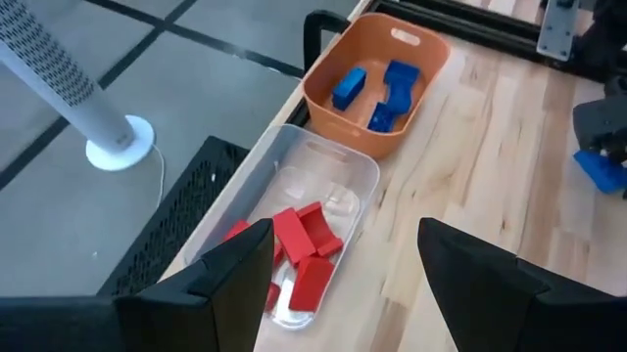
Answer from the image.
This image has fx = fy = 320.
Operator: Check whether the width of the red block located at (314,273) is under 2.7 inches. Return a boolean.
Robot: true
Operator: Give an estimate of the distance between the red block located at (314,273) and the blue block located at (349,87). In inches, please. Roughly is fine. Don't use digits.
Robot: eleven inches
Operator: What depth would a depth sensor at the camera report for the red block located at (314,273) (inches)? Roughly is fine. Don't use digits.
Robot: thirteen inches
